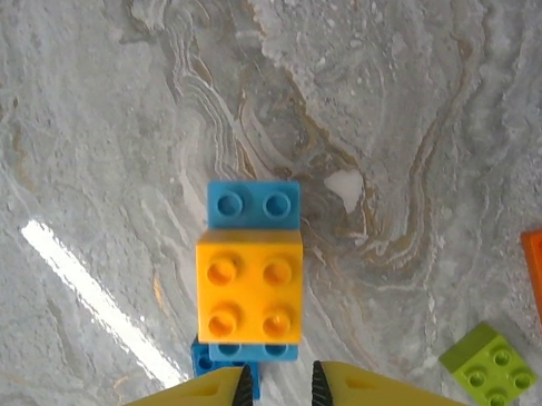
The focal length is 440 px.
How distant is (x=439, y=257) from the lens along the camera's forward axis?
226 mm

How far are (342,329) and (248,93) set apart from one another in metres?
0.13

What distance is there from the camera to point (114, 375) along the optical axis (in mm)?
232

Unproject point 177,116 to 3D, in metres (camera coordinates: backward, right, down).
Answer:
(-0.223, -0.047, -0.044)

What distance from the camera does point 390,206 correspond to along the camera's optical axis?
0.736ft

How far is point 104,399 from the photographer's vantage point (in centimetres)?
23.3

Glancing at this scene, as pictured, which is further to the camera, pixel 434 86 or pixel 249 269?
pixel 434 86

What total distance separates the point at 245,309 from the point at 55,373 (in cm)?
16.1

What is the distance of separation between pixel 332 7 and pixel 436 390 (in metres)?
0.21

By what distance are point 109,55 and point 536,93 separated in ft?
0.71

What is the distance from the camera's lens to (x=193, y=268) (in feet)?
0.75

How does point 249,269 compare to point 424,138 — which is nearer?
point 249,269

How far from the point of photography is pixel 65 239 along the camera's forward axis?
8.98 inches

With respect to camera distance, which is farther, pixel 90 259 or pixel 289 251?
pixel 90 259

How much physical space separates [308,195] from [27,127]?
0.488 ft

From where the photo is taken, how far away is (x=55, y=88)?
0.733 feet

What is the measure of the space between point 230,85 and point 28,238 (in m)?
0.13

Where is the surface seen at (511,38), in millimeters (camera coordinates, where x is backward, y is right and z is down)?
(-218, 121, -83)

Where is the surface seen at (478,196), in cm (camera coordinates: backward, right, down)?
(-22.3, 10.7, -0.3)

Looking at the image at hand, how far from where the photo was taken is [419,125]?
0.727 ft

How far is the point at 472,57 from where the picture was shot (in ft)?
0.72
